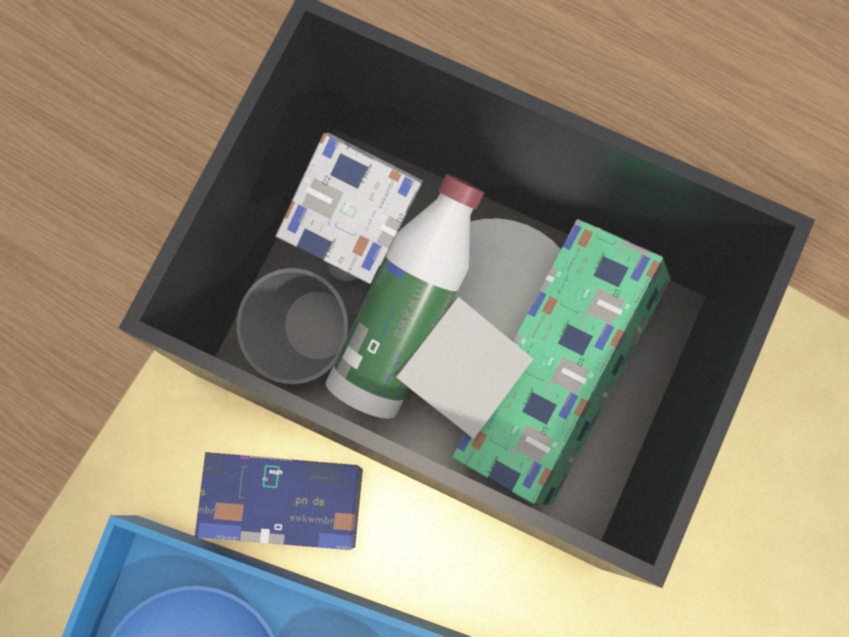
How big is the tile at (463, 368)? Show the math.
True size ≈ 7.3 cm
Edge pixels: (434, 407), (495, 327)
Apparent size = sqrt((495 - 434)^2 + (407 - 327)^2) = 101 px
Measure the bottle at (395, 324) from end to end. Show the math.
True size ≈ 17.7 cm
Edge pixels: (355, 407), (466, 182)
Apparent size = sqrt((466 - 355)^2 + (407 - 182)^2) = 251 px
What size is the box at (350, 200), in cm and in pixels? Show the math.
True size ≈ 8.1 cm
Edge pixels: (322, 258), (373, 156)
Apparent size = sqrt((373 - 322)^2 + (258 - 156)^2) = 114 px
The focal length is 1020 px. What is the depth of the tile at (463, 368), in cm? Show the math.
Depth = focal length * true size / apparent size = 1020 * 7.3 / 101 = 73.7 cm
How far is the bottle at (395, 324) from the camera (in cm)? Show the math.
Depth = focal length * true size / apparent size = 1020 * 17.7 / 251 = 71.9 cm
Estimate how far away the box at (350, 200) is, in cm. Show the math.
Depth = focal length * true size / apparent size = 1020 * 8.1 / 114 = 72.5 cm
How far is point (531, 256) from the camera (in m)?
0.860
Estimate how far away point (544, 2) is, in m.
1.716
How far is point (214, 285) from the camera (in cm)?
77.6
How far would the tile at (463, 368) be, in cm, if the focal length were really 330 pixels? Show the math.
Depth = focal length * true size / apparent size = 330 * 7.3 / 101 = 23.9 cm
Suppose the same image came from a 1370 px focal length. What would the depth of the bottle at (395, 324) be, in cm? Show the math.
Depth = focal length * true size / apparent size = 1370 * 17.7 / 251 = 96.6 cm
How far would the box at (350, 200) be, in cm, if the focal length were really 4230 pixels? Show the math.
Depth = focal length * true size / apparent size = 4230 * 8.1 / 114 = 300.6 cm
